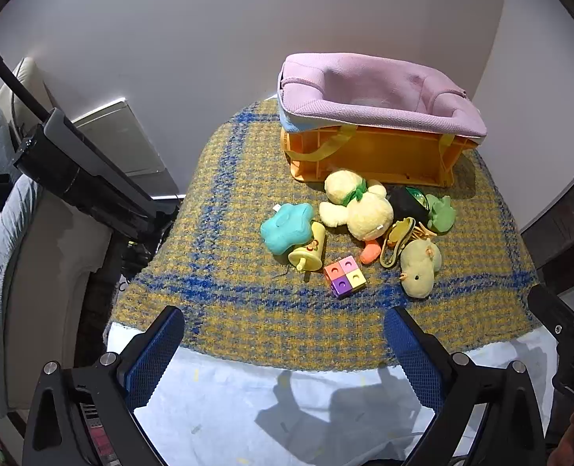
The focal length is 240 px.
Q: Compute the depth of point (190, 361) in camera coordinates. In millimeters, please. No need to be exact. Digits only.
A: 260
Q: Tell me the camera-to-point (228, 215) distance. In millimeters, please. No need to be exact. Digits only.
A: 355
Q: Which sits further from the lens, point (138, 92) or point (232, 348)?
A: point (138, 92)
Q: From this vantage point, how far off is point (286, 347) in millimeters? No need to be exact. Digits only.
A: 266
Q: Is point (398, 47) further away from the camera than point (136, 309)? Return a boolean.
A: true
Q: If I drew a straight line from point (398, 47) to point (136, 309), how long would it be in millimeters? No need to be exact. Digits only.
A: 631
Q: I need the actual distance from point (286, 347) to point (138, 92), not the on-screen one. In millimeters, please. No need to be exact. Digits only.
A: 783
